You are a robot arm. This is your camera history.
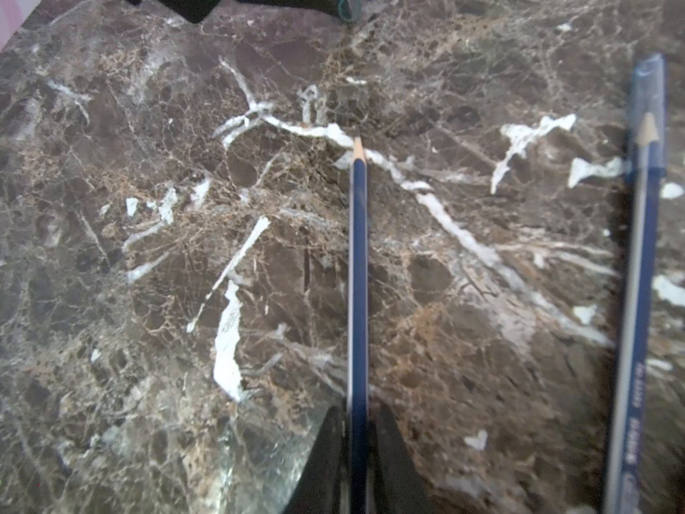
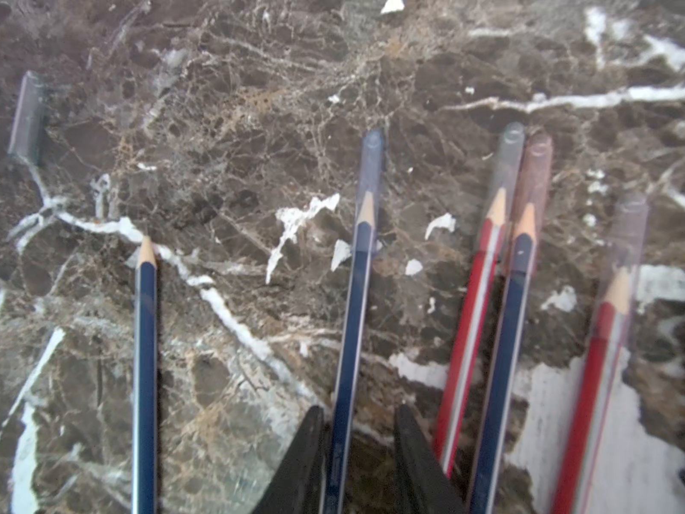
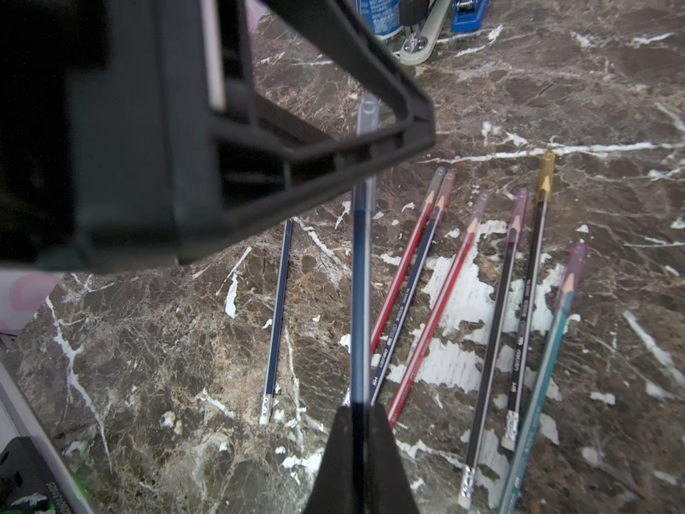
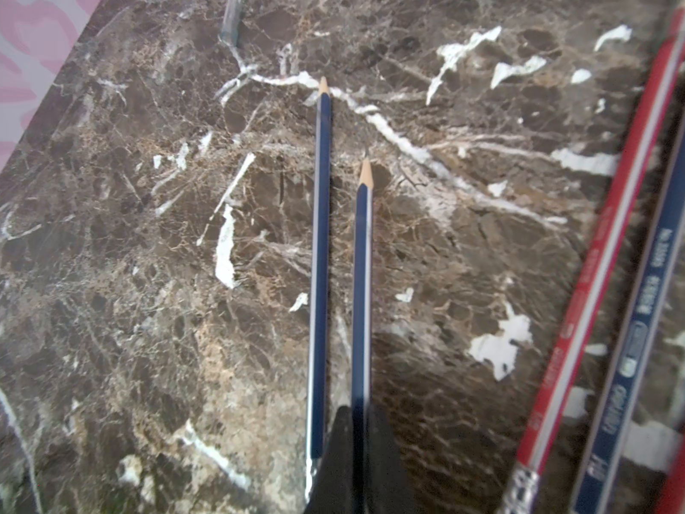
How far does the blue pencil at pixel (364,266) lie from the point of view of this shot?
4.3 in
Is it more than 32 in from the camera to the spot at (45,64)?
No
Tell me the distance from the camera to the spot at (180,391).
5.6 in
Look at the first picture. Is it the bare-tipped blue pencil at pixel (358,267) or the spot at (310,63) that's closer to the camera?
The bare-tipped blue pencil at pixel (358,267)
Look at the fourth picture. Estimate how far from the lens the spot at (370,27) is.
6.0 in
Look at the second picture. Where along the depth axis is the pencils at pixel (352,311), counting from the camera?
4.1 in
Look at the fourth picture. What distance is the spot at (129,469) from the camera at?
5.6 in
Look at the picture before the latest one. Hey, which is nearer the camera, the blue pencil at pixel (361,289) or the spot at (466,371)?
The blue pencil at pixel (361,289)
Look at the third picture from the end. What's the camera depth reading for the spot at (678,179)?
3.8 in
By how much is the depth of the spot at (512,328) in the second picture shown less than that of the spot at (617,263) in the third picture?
3.6 in
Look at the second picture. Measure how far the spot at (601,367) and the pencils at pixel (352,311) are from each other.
3.1 in
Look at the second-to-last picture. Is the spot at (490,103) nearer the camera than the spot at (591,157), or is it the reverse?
The spot at (591,157)
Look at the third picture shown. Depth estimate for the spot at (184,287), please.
12.4 in
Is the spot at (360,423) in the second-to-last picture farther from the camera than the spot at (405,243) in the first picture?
No
